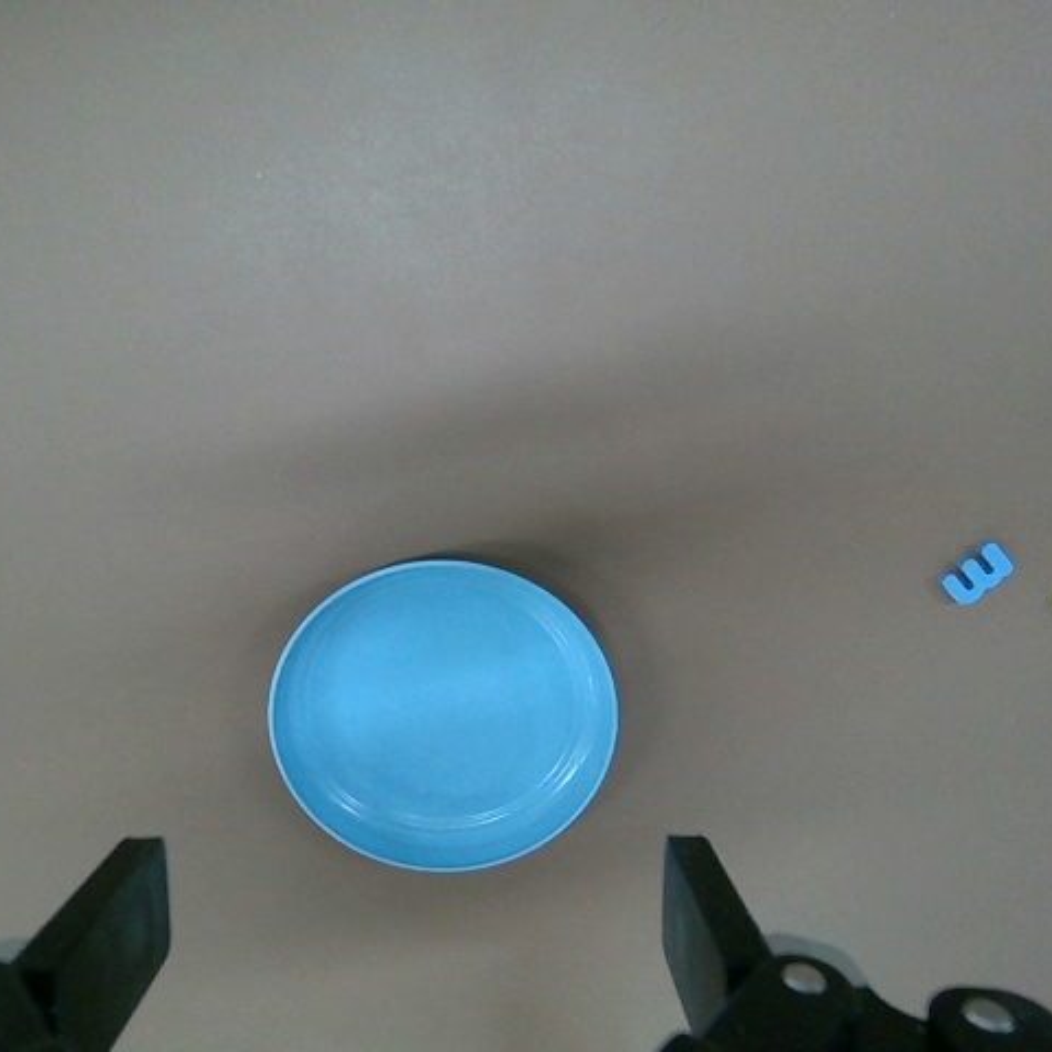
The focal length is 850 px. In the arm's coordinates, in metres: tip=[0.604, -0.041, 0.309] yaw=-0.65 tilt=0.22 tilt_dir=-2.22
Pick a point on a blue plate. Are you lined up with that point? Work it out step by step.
Blue plate: at (443, 700)
Where the gripper would land: (450, 471)
Gap right in the image: about -0.007 m
Gap up in the image: about -0.135 m
Image right, in the arm's axes = (cos(yaw), sin(yaw)) = (cos(-0.65), sin(-0.65)) = (0.796, -0.605)
Image up, in the arm's axes = (-sin(yaw), cos(yaw)) = (0.605, 0.796)
Move = gap right * image right + gap up * image up = -0.007 * (0.796, -0.605) + (-0.135) * (0.605, 0.796) = (-0.087, -0.103) m
New position = tip + move = (0.604, -0.041) + (-0.087, -0.103) = (0.517, -0.144) m
Distance to move = sqrt((-0.087)^2 + (-0.103)^2) = 0.135 m
Lined up (within 0.02 m)? 0.135 >= 0.02, so no
